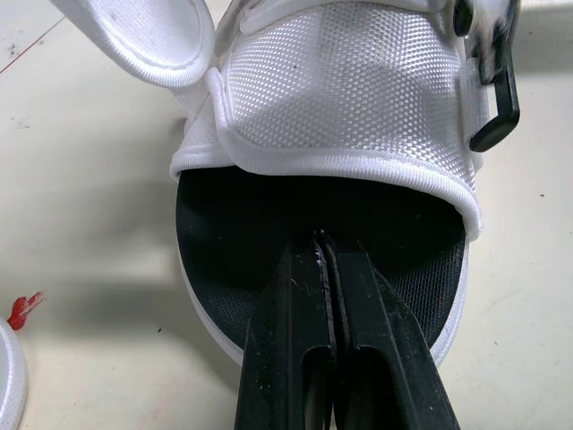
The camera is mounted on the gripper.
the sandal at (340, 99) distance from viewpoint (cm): 8
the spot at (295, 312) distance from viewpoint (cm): 6
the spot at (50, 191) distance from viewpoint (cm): 14
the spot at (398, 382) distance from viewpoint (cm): 5
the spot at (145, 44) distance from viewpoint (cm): 9
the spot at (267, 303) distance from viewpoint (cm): 7
